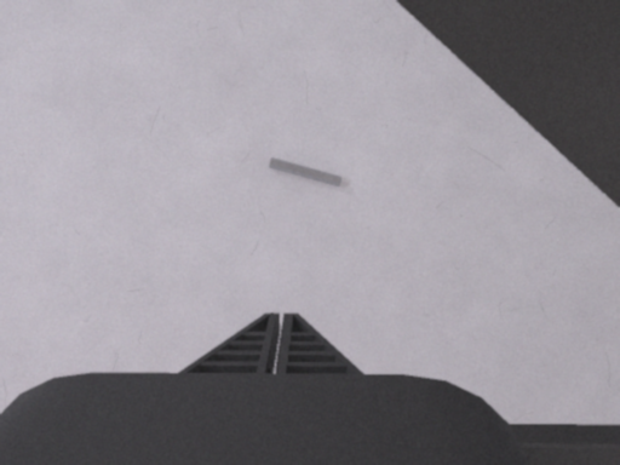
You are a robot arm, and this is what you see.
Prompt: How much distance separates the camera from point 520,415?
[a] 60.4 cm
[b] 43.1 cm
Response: b

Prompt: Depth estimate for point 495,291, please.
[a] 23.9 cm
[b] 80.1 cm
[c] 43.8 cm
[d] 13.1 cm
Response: c

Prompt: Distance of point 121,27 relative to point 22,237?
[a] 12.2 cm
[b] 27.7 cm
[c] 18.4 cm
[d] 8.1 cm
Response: c

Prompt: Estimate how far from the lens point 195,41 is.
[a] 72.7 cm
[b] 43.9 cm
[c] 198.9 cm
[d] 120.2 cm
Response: b

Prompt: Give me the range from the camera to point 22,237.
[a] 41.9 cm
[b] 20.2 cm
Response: a

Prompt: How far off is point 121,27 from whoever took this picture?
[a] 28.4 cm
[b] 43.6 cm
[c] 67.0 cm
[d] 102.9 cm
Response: b

